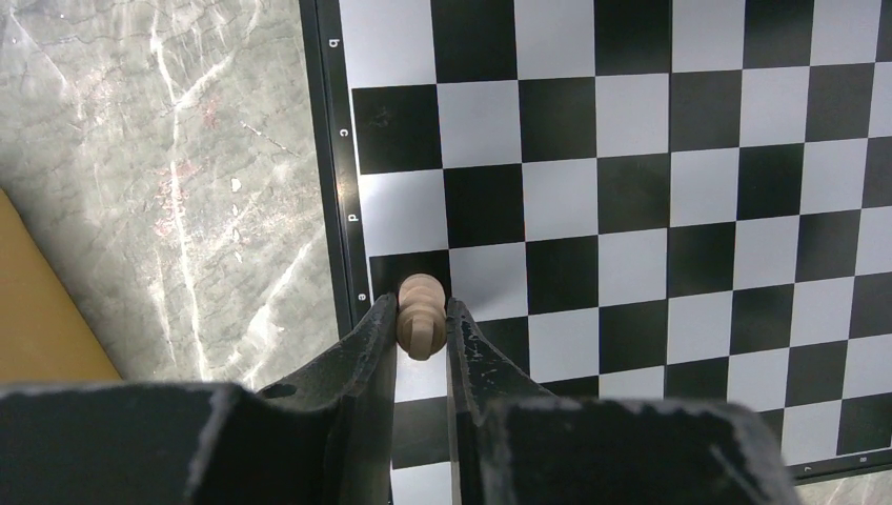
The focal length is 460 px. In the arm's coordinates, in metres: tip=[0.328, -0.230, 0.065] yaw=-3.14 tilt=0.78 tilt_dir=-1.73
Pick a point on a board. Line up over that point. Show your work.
Board: at (611, 158)
Going straight down, the gripper lands at: (416, 288)
Error right in the image ≈ 0.079 m
Error up in the image ≈ 0.053 m
Image right, in the arm's axes = (cos(yaw), sin(yaw)) = (cos(-3.14), sin(-3.14)) = (-1.000, -0.002)
Image up, in the arm's axes = (-sin(yaw), cos(yaw)) = (0.002, -1.000)
Move = error right × image right + error up × image up = 0.079 × (-1.000, -0.002) + 0.053 × (0.002, -1.000) = (-0.079, -0.053) m
Goal = tip + move = (0.328, -0.230) + (-0.079, -0.053) = (0.249, -0.283) m
Distance to move = √((-0.079)² + (-0.053)²) = 0.095 m
Lined up before the move (within 0.02 m)? 0.095 ≥ 0.02, so no
